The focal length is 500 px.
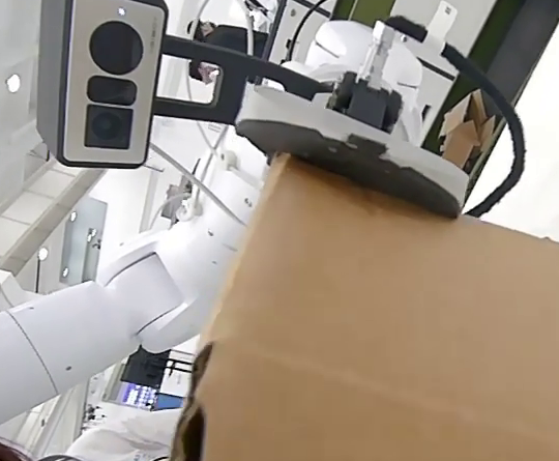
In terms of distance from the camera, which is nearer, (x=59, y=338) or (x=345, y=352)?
(x=345, y=352)

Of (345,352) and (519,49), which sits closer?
(345,352)

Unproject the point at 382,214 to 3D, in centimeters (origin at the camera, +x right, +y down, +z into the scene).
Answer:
(2.2, -0.4, 11.2)

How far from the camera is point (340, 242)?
3.81 inches

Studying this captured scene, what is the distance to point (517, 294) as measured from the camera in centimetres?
9.5

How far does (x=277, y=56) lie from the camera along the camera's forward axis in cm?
152.4

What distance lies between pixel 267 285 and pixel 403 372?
0.03m

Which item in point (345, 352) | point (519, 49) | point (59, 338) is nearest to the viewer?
point (345, 352)

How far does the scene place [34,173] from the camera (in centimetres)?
641.6

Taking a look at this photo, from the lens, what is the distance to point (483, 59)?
3.614 feet

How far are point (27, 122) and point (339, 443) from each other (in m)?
6.95

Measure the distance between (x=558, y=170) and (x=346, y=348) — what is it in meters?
0.46

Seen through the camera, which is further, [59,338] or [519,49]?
[519,49]

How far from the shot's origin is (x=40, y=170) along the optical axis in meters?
6.50

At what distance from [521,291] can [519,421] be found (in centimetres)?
3.8

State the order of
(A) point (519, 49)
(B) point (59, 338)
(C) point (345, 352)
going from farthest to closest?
(A) point (519, 49), (B) point (59, 338), (C) point (345, 352)

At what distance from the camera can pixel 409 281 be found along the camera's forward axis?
3.58 inches

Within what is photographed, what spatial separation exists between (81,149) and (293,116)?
0.398 ft

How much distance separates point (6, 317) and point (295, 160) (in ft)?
1.48

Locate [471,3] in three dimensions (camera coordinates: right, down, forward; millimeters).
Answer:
(371, -454, 994)

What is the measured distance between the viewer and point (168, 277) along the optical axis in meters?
0.49

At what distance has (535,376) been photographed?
0.07 m

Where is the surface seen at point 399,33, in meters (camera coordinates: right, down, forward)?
(0.060, -0.102, 0.267)
